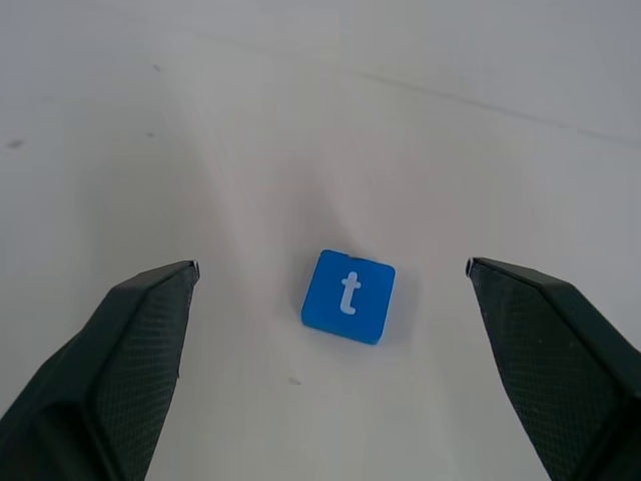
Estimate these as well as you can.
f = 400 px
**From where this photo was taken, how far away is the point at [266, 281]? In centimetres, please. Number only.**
17.7

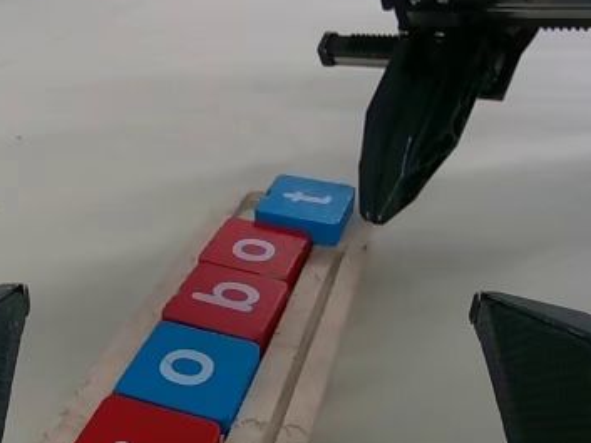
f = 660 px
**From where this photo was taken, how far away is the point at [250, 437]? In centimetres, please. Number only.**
15.1

